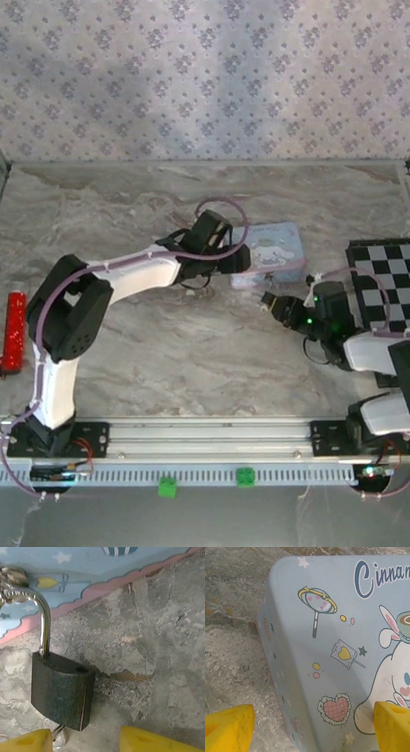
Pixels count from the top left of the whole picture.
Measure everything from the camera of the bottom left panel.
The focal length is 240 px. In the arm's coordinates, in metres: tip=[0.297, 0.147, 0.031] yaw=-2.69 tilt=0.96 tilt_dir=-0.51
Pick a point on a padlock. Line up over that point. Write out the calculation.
Padlock: at (61, 691)
Spot straight below the gripper: (110, 736)
Offset right in the picture: about -0.009 m
Offset up in the picture: about 0.019 m
Picture right, in the arm's axes = (cos(yaw), sin(yaw)) = (cos(-2.69), sin(-2.69)) = (-0.900, -0.436)
Picture up, in the arm's axes = (-sin(yaw), cos(yaw)) = (0.436, -0.900)
Move = offset right * picture right + offset up * picture up = -0.009 * (-0.900, -0.436) + 0.019 * (0.436, -0.900) = (0.016, -0.013) m
New position = tip + move = (0.297, 0.147) + (0.016, -0.013) = (0.313, 0.134) m
Distance to move = sqrt(0.016^2 + (-0.013)^2) = 0.021 m
Already lined up (within 0.02 m)? 0.021 >= 0.02, so no
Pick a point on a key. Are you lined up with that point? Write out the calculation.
Key: at (59, 736)
Spot straight below the gripper: (110, 736)
Offset right in the picture: about -0.031 m
Offset up in the picture: about 0.000 m
Picture right, in the arm's axes = (cos(yaw), sin(yaw)) = (cos(-2.69), sin(-2.69)) = (-0.900, -0.436)
Picture up, in the arm's axes = (-sin(yaw), cos(yaw)) = (0.436, -0.900)
Move = offset right * picture right + offset up * picture up = -0.031 * (-0.900, -0.436) + 0.000 * (0.436, -0.900) = (0.028, 0.014) m
New position = tip + move = (0.297, 0.147) + (0.028, 0.014) = (0.325, 0.161) m
Distance to move = sqrt(0.028^2 + 0.014^2) = 0.031 m
Lined up (within 0.02 m)? 0.031 >= 0.02, so no
